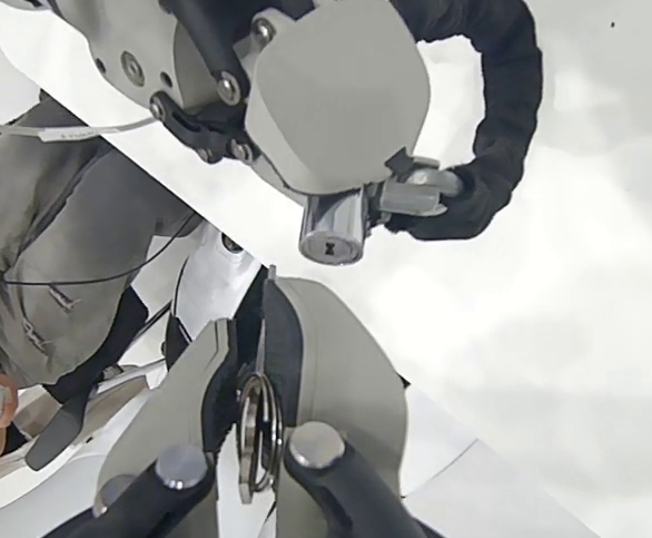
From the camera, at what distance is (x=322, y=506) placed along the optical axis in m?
0.077

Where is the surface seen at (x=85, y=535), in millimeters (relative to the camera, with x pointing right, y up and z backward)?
(-34, -37, -67)

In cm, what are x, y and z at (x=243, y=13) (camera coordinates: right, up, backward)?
(-2.3, 6.7, -14.4)

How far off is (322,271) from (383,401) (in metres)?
0.412

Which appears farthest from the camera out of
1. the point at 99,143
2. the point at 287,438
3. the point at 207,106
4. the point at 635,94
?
the point at 99,143

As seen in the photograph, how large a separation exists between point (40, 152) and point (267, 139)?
2.533ft

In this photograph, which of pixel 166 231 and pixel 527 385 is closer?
pixel 527 385

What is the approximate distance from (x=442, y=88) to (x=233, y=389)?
346 mm

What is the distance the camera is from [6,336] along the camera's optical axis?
861 millimetres

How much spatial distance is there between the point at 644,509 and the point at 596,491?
39 millimetres

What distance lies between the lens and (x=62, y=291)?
0.828 meters

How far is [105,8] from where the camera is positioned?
0.544 feet

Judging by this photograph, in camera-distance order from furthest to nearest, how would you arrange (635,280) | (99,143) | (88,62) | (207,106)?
(99,143), (88,62), (635,280), (207,106)

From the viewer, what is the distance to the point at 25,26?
0.549 metres

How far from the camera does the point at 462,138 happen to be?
1.344 ft

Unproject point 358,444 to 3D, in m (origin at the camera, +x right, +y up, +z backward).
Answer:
(0.005, -0.032, -0.094)

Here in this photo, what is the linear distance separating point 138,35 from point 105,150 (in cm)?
69.0

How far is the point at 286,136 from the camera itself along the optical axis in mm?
135

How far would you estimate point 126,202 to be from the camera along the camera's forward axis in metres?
0.796

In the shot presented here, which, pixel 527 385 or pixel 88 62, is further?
pixel 88 62

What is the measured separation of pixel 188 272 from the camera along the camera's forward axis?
98.1 centimetres

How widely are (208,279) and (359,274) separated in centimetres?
52.3
